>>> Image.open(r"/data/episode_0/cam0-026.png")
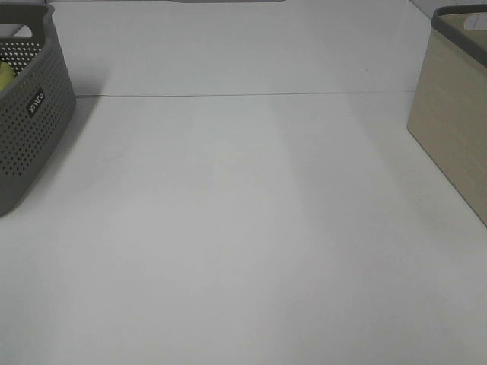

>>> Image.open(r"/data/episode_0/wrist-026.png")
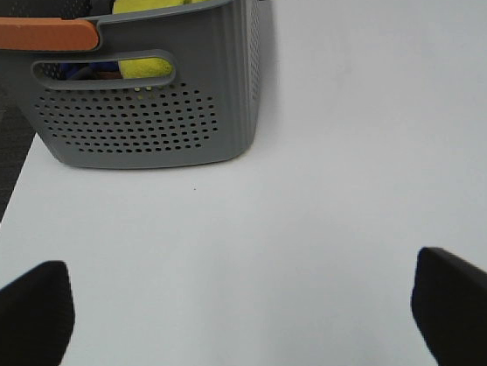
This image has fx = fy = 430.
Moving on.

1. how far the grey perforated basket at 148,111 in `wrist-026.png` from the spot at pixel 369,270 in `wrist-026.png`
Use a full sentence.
The 3D distance between the grey perforated basket at 148,111 in `wrist-026.png` and the spot at pixel 369,270 in `wrist-026.png` comes to 241 millimeters.
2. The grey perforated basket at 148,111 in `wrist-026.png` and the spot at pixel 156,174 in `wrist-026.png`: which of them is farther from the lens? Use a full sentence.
Checking the grey perforated basket at 148,111 in `wrist-026.png` against the spot at pixel 156,174 in `wrist-026.png`, the farther from the camera turns out to be the spot at pixel 156,174 in `wrist-026.png`.
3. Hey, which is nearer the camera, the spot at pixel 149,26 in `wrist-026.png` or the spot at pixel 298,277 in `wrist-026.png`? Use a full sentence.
Comparing the spot at pixel 149,26 in `wrist-026.png` and the spot at pixel 298,277 in `wrist-026.png`, the smaller distance from the camera belongs to the spot at pixel 149,26 in `wrist-026.png`.
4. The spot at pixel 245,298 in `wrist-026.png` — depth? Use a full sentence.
The distance between the camera and the spot at pixel 245,298 in `wrist-026.png` comes out to 370 millimeters.
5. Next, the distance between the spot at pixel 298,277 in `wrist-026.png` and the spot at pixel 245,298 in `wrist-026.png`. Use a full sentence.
From the spot at pixel 298,277 in `wrist-026.png` to the spot at pixel 245,298 in `wrist-026.png` it is 49 millimeters.
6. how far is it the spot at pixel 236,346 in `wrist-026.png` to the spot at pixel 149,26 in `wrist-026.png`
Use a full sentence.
The segment joining the spot at pixel 236,346 in `wrist-026.png` and the spot at pixel 149,26 in `wrist-026.png` has a length of 255 millimeters.
